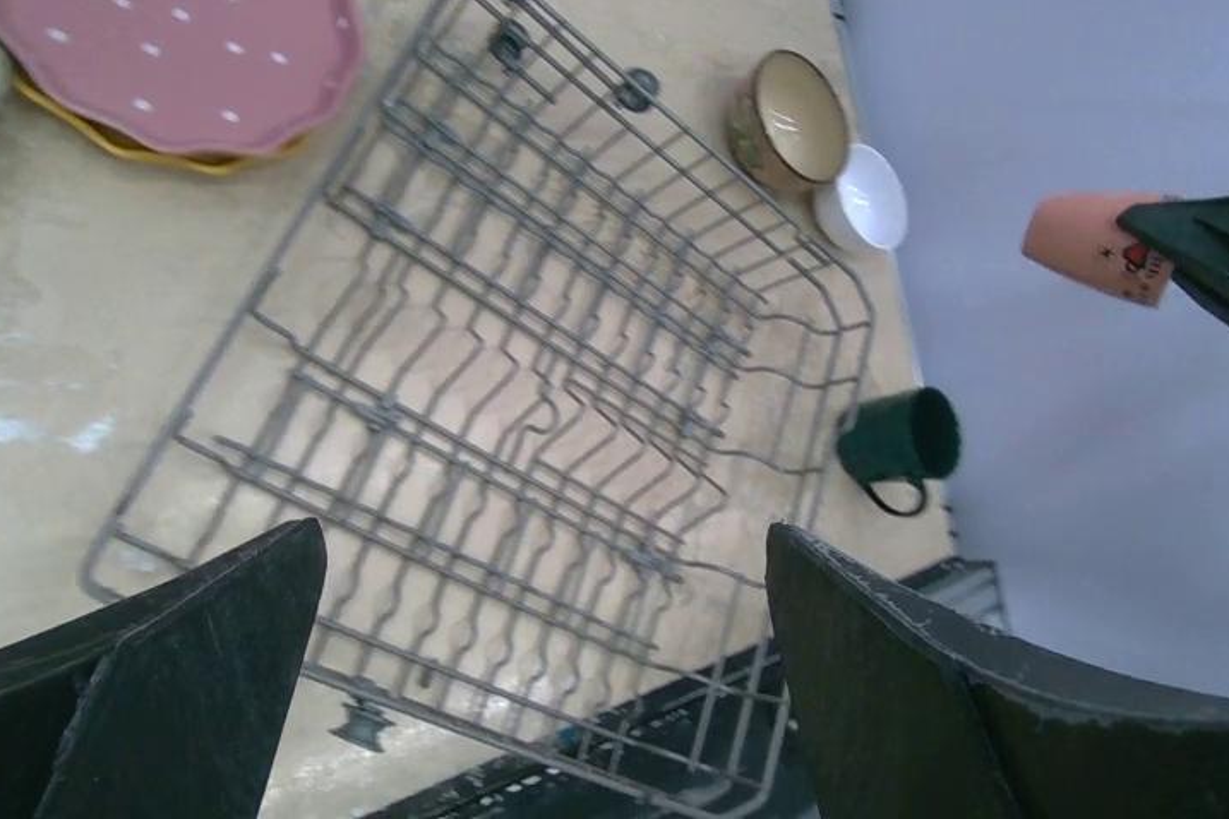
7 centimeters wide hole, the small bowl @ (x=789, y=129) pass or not no
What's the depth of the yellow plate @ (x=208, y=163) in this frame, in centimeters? In camera coordinates, the yellow plate @ (x=208, y=163) has a depth of 43.5 centimeters.
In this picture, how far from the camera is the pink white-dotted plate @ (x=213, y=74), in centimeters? The pink white-dotted plate @ (x=213, y=74) sits 42.9 centimeters from the camera.
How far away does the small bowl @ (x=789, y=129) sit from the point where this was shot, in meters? The z-distance from the camera to the small bowl @ (x=789, y=129) is 0.684 meters.
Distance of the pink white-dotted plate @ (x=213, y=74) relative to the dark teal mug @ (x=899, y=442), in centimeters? Between the dark teal mug @ (x=899, y=442) and the pink white-dotted plate @ (x=213, y=74), the distance is 60.7 centimeters.
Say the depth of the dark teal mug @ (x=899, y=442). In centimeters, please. The distance between the lens and the dark teal mug @ (x=899, y=442) is 67.4 centimeters.
